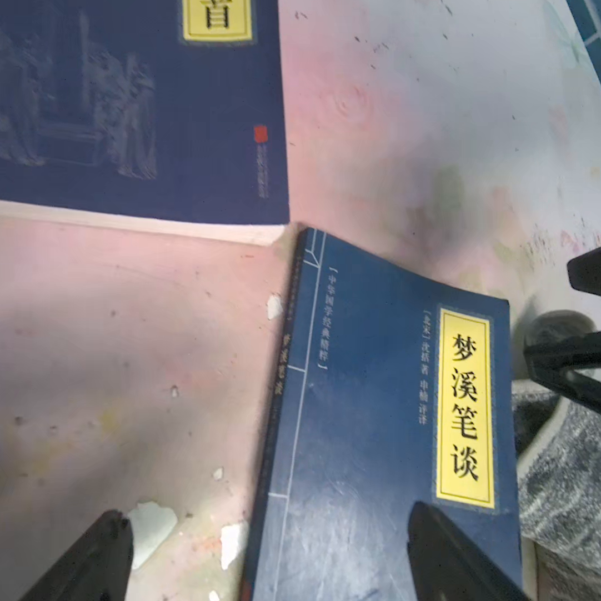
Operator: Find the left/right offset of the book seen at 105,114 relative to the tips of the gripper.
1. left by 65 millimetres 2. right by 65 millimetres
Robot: 1. left by 65 millimetres
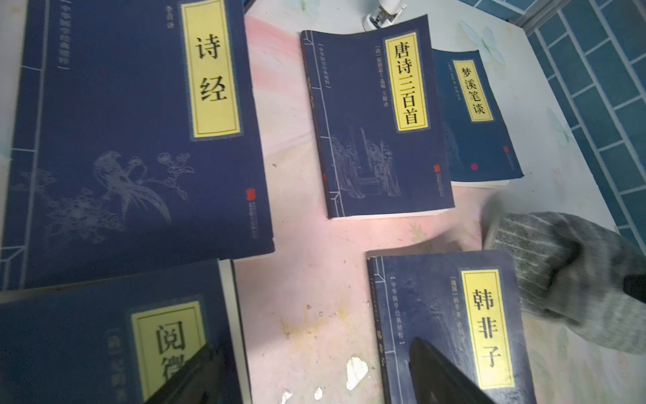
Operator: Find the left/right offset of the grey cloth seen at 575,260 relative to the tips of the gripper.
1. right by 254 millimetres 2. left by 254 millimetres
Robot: 1. right by 254 millimetres
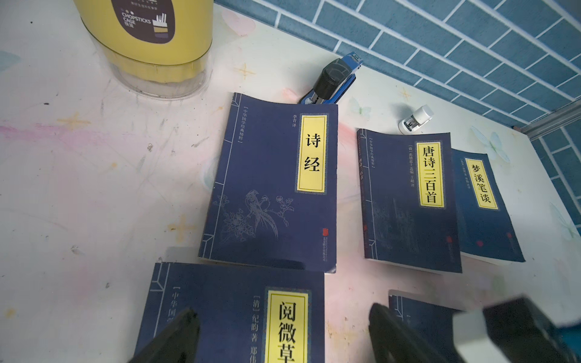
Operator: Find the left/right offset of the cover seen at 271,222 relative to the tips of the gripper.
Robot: Left by 13 millimetres
